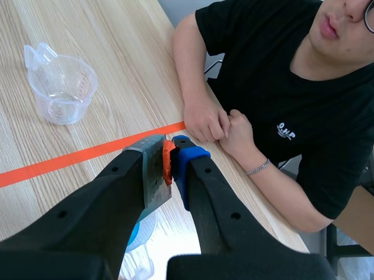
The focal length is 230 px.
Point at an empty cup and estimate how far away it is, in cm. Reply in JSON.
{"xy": [60, 87], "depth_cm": 40.4}
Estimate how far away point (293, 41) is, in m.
0.513
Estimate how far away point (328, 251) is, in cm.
163.9
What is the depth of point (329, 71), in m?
0.477
